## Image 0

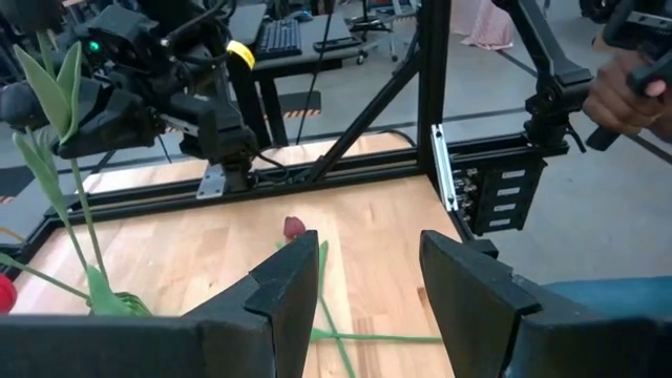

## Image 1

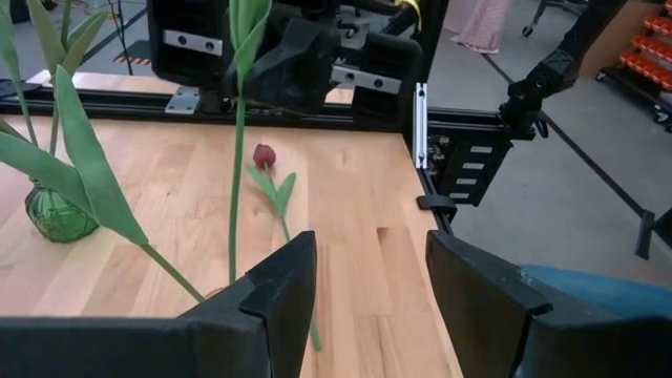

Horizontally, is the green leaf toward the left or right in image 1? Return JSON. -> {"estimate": "left"}
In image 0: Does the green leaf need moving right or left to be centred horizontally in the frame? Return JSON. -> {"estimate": "right"}
